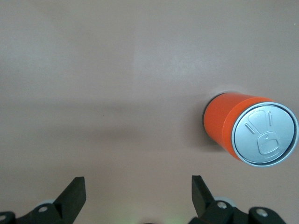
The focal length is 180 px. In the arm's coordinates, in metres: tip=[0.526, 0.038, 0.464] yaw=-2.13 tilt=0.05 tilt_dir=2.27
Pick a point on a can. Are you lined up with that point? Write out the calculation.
Can: at (250, 131)
Going straight down, the gripper lands at: (148, 108)
Gap right in the image ≈ 0.249 m
Gap up in the image ≈ -0.033 m
Image right, in the arm's axes = (cos(yaw), sin(yaw)) = (cos(-2.13), sin(-2.13)) = (-0.531, -0.848)
Image up, in the arm's axes = (-sin(yaw), cos(yaw)) = (0.848, -0.531)
Move = gap right × image right + gap up × image up = 0.249 × (-0.531, -0.848) + (-0.033) × (0.848, -0.531) = (-0.160, -0.194) m
New position = tip + move = (0.526, 0.038) + (-0.160, -0.194) = (0.366, -0.156) m
Length of the move = √((-0.160)² + (-0.194)²) = 0.251 m
Lined up (within 0.02 m)? 0.251 ≥ 0.02, so no
